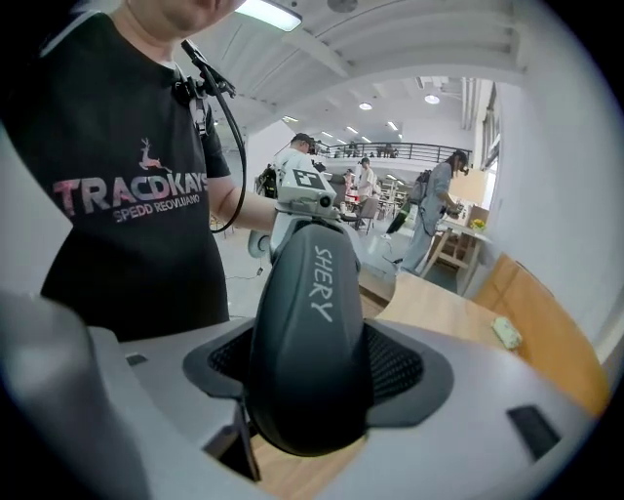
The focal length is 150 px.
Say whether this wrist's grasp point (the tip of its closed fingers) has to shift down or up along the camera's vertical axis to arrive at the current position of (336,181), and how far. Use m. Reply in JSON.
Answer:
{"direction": "up", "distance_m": 1.166}

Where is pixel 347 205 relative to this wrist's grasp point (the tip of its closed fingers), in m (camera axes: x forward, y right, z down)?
(2.464, 0.631, -0.812)

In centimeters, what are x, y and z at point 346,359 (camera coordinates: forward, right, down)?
(7.9, 2.1, 7.1)

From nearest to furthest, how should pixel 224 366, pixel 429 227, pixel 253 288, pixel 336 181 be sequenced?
pixel 224 366, pixel 429 227, pixel 253 288, pixel 336 181

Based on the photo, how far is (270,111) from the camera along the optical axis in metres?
2.148

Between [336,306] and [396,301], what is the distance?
60.2cm

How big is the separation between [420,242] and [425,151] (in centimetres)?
455.2

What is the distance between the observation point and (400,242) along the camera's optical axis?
8.458 feet

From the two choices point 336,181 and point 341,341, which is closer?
point 341,341

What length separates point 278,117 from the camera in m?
2.224

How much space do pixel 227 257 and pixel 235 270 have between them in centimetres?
41.7

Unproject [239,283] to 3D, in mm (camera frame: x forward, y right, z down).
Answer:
(1652, -886, 433)

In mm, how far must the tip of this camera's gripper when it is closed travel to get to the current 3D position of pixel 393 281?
1722

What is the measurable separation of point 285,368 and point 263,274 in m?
1.915

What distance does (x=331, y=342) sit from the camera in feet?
0.272

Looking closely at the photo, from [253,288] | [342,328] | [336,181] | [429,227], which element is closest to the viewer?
[342,328]

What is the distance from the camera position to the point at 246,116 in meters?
2.405

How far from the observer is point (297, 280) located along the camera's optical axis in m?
0.099

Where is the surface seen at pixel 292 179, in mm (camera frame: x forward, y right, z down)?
(215, -31, -106)

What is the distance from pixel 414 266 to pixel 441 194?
2.576 ft

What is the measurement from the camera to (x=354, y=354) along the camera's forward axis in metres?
0.083

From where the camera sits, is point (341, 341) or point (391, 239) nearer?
point (341, 341)

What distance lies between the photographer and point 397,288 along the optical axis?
643 mm

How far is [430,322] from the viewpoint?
0.443 m

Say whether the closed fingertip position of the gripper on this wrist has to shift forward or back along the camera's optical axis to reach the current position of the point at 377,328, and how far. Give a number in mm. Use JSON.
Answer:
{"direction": "back", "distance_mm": 21}

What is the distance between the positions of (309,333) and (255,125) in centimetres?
401.1
